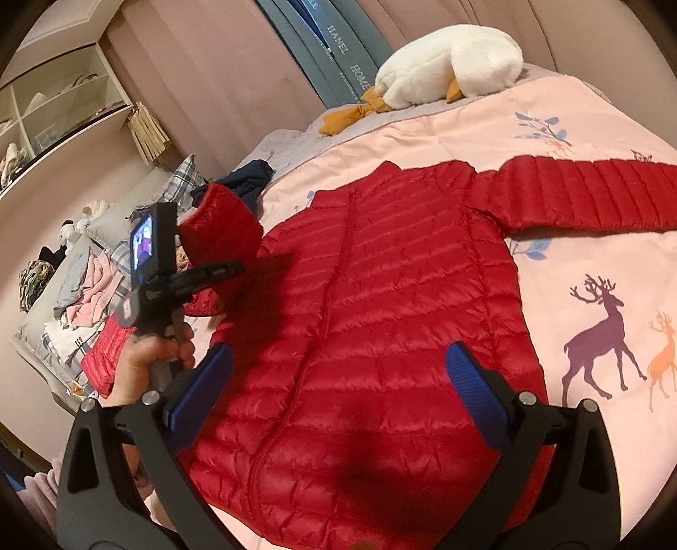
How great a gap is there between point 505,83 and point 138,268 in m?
0.780

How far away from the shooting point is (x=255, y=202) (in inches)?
27.79

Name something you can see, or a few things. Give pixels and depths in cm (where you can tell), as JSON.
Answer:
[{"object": "red puffer jacket", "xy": [381, 305], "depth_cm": 23.3}, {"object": "white plush goose", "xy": [444, 72], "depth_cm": 48.4}, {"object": "pink bedspread", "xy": [593, 262]}]

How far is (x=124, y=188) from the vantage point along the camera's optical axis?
1070 mm

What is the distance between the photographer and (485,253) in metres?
0.209

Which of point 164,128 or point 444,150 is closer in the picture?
point 444,150

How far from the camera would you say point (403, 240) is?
279 mm

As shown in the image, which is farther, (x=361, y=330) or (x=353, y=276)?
(x=353, y=276)

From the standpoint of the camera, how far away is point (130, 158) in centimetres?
112.9

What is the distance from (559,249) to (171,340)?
365mm

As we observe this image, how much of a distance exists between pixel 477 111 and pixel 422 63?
0.213 m

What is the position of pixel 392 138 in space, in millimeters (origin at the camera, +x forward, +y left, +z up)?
(543, -120, 304)

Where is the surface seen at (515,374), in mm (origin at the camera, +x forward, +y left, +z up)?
(133, -116, -71)

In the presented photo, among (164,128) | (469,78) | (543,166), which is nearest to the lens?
(543,166)

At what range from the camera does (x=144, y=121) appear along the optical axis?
1.003 meters

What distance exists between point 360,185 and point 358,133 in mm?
241

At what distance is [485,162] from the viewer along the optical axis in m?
0.357

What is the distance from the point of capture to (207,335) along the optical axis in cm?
41.8
